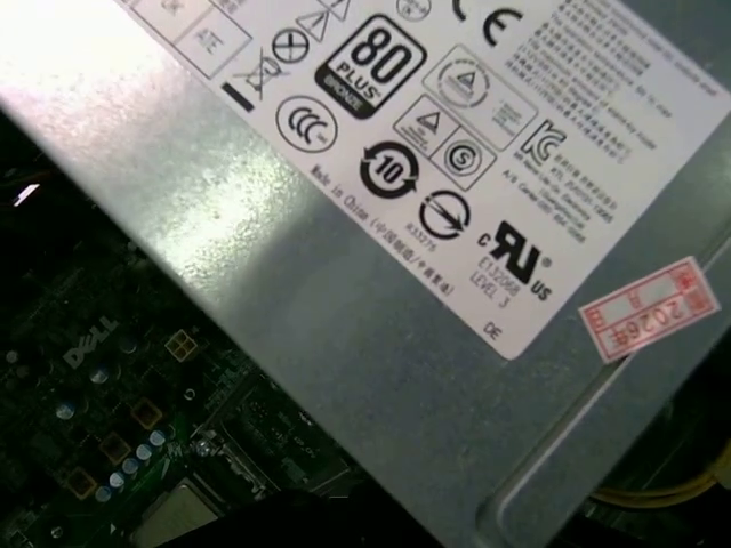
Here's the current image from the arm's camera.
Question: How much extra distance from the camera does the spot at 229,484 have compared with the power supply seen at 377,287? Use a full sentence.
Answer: The extra depth of the spot at 229,484 over the power supply seen at 377,287 is 13.1 centimetres.

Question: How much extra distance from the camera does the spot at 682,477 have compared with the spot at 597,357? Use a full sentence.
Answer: The extra depth of the spot at 682,477 over the spot at 597,357 is 13.9 centimetres.

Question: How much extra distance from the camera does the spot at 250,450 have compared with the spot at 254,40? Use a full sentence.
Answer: The extra depth of the spot at 250,450 over the spot at 254,40 is 13.1 centimetres.

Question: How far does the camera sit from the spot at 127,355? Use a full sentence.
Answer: The spot at 127,355 is at a depth of 18.8 centimetres.

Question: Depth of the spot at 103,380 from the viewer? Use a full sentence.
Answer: In camera coordinates, the spot at 103,380 has a depth of 18.3 centimetres.

